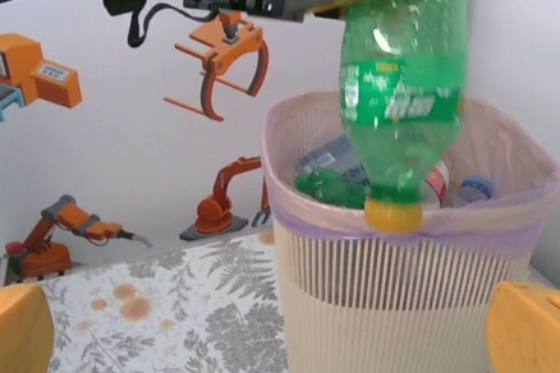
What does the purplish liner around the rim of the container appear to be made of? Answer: The liner appears to be made of thin plastic film.
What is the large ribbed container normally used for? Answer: It is normally used for collecting rubbish.
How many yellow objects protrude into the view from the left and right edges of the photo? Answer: Two yellow objects
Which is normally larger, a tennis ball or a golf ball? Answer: A tennis ball is normally larger than a golf ball.
how much do i slide the jaws over and up or down so they're lined up on the bin at column 405, row 331
(in inches) No need to be exact. Answer: Jog 5 inches right and 11 inches down.
